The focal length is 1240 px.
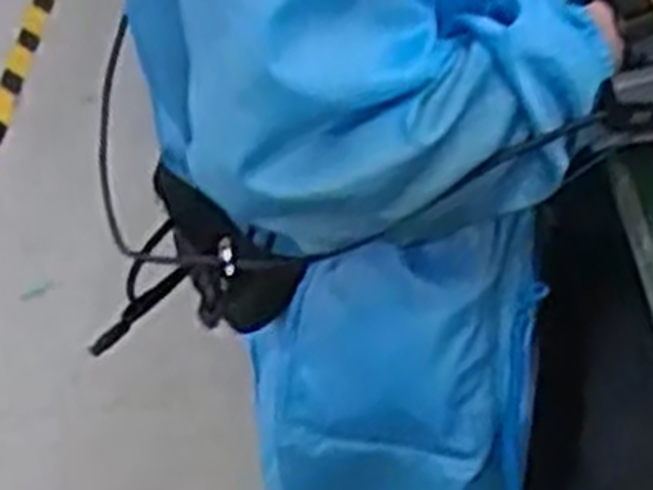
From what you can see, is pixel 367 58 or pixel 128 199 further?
pixel 128 199

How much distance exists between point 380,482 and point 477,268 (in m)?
0.178

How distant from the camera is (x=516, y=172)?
674mm

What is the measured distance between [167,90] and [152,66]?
0.060ft

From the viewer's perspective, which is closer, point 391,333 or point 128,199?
point 391,333

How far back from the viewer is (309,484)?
2.904 feet

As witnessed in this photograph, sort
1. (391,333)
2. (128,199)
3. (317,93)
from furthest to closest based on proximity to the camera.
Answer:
1. (128,199)
2. (391,333)
3. (317,93)

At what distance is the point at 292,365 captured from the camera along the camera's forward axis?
0.867 m

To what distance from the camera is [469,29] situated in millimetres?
661

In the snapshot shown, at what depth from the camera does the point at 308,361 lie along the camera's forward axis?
0.846 metres

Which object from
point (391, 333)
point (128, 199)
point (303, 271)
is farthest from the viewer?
point (128, 199)

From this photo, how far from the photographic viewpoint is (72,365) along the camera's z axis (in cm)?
171.3

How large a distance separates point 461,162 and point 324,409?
0.258m

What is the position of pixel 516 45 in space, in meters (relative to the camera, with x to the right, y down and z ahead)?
(0.098, -0.102, 0.635)

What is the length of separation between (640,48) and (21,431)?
1146 millimetres

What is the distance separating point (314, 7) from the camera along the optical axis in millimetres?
584

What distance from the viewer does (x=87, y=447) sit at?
155.5 cm

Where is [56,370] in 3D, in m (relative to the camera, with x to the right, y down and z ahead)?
(-0.358, 0.171, 1.719)

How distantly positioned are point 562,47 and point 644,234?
4.25 inches

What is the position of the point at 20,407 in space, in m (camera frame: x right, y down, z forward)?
(-0.391, 0.212, 1.654)

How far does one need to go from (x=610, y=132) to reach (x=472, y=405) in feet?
0.734

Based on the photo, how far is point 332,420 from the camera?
2.721ft
